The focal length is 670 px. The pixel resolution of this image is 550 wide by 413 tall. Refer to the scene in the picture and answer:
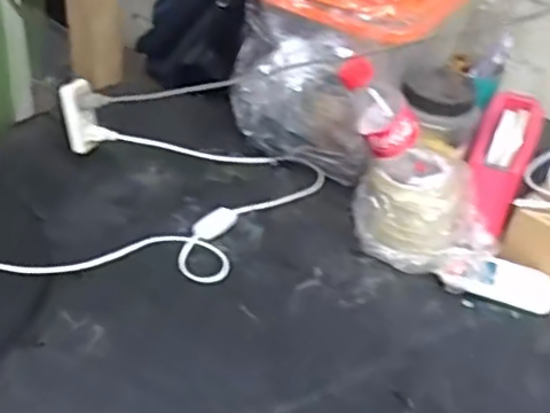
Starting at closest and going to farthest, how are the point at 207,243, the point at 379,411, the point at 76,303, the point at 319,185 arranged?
the point at 379,411 → the point at 76,303 → the point at 207,243 → the point at 319,185

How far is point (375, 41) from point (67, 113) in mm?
351

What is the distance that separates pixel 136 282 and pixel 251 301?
12.2 cm

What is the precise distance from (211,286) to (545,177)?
39.9 centimetres

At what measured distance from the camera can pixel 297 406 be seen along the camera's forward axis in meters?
0.588

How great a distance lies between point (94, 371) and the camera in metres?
0.596

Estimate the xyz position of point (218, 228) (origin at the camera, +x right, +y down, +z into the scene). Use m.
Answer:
(-0.066, 0.027, 0.769)

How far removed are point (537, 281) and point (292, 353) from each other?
11.42 inches

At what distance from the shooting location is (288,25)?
0.811 meters

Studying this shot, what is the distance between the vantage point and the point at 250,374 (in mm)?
615

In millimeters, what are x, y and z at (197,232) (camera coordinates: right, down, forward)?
(-88, 31, 752)

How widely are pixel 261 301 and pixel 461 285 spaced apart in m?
0.213

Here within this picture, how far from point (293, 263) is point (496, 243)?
232 mm

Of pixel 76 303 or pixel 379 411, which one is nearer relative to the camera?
pixel 379 411

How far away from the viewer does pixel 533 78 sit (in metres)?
1.086

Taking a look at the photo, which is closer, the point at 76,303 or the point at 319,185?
the point at 76,303

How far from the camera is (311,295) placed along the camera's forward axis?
70.6 centimetres

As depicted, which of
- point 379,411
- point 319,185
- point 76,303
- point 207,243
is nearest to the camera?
point 379,411

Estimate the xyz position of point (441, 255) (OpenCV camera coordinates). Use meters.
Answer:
(0.176, 0.055, 0.735)

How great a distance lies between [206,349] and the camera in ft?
2.089

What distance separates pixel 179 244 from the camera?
2.427 ft

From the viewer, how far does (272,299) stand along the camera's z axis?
69.6 cm
